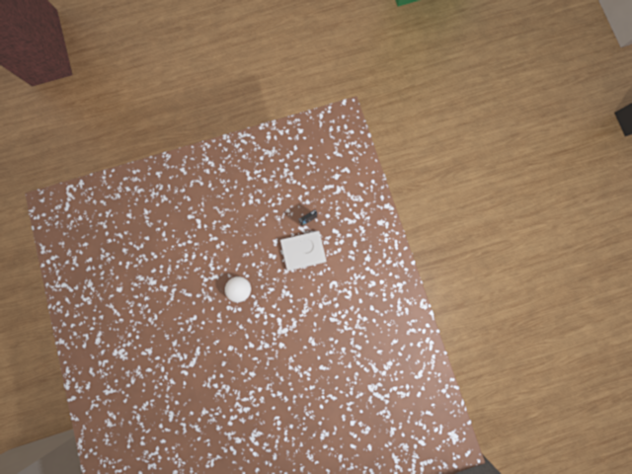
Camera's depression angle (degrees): 83 deg
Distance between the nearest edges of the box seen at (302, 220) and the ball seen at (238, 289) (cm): 17.9 cm
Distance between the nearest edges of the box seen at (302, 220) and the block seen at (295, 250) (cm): 2.3 cm
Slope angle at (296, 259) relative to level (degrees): 0 deg
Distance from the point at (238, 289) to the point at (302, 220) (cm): 20.8 cm
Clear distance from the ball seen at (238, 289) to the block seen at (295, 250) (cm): 9.1 cm
